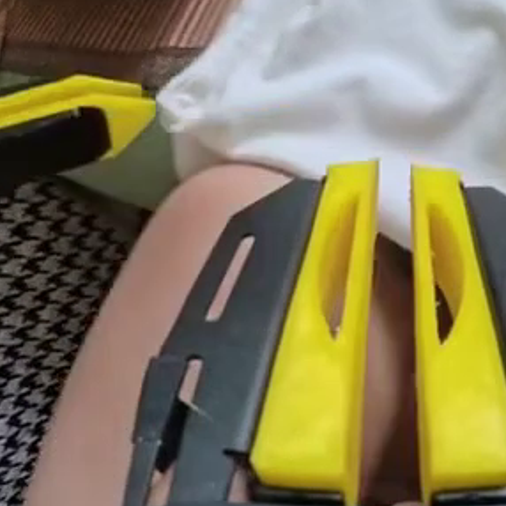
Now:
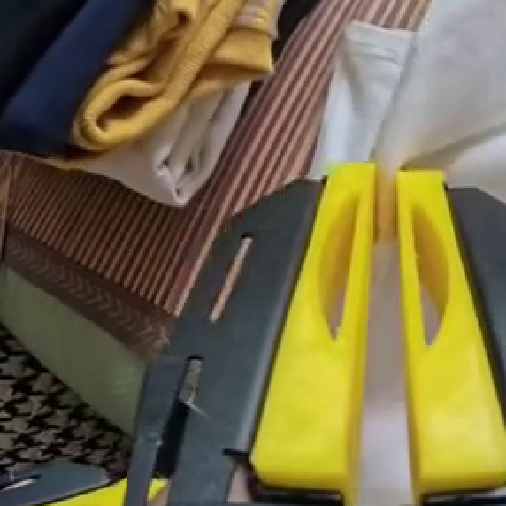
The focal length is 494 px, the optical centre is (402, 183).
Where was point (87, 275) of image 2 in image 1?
[86, 51]
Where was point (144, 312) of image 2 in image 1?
[140, 58]
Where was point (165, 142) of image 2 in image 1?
out of view
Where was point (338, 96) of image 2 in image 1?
out of view
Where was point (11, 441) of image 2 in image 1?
out of view
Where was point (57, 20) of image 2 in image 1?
out of view
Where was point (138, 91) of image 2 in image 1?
out of view
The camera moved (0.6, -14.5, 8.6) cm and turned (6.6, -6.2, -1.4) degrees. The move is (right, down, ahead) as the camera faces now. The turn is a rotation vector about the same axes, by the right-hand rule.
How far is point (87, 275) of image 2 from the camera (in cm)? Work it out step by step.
In image 1: (86, 51)
Lens distortion: too large to triangulate
Estimated depth ≈ 32.7 cm
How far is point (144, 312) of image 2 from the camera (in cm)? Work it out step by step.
In image 1: (140, 58)
Lens distortion: too large to triangulate
Estimated depth ≈ 29.5 cm
